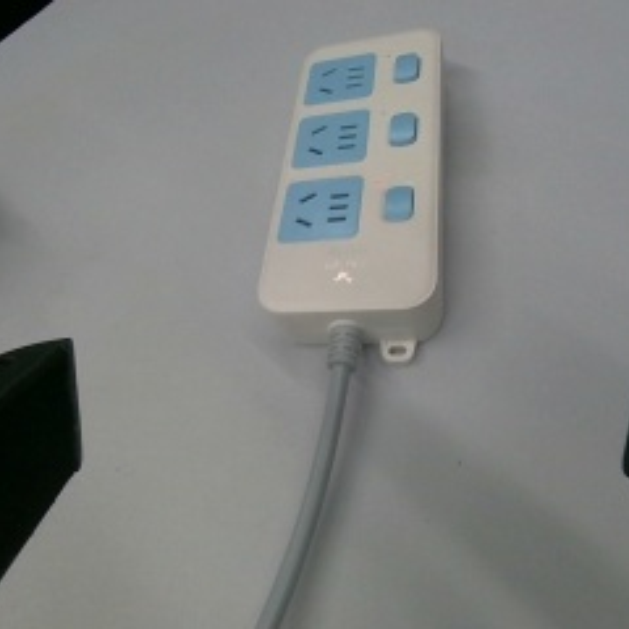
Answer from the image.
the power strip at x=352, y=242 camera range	22.8 centimeters.
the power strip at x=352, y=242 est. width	7.0 centimeters.
